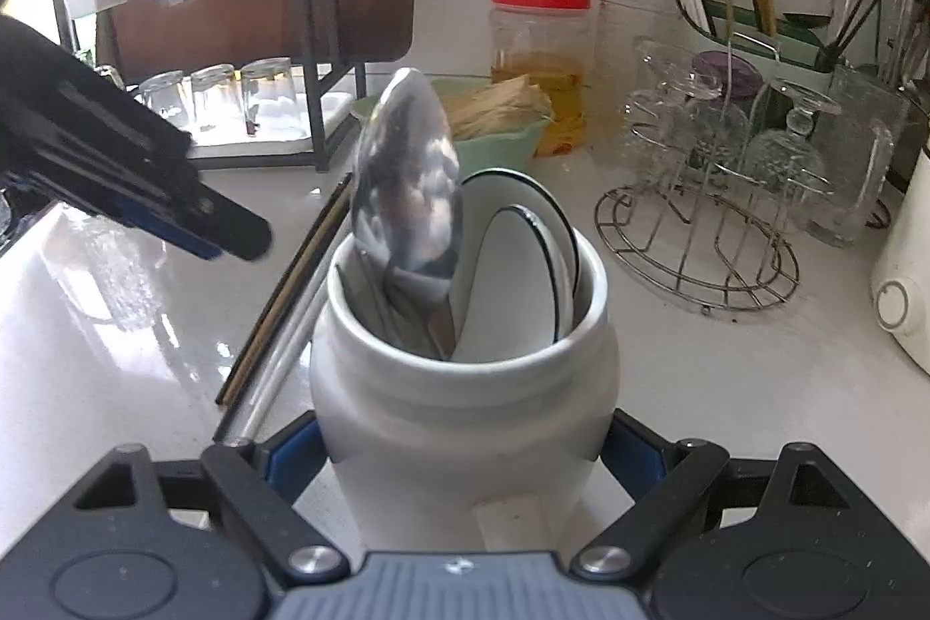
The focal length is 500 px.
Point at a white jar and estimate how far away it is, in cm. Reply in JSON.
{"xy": [448, 457], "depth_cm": 8.9}
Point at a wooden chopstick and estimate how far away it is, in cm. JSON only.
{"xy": [288, 288], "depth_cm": 30.0}
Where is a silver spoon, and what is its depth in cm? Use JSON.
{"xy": [407, 192], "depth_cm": 9.2}
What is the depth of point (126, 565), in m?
0.045
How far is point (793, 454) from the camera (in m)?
0.076
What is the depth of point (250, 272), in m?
0.318
